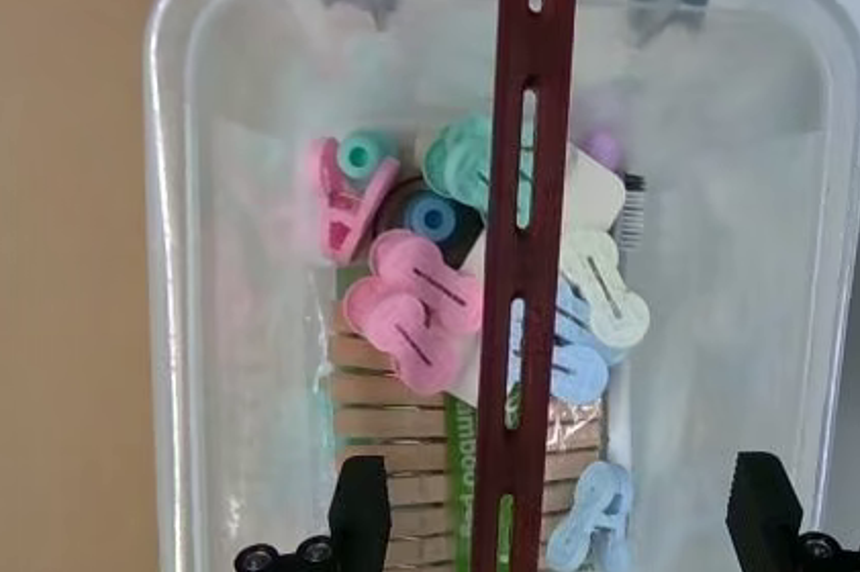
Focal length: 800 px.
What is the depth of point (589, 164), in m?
0.348
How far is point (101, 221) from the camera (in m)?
0.381
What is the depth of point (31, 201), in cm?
37.6
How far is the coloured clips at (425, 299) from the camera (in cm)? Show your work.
True size: about 4.5 cm
Opposite edges: (383, 353), (450, 268)
Apparent size = sqrt((450 - 383)^2 + (353 - 268)^2) = 108 px
Depth = focal length * true size / apparent size = 800 * 4.5 / 108 = 33.3 cm
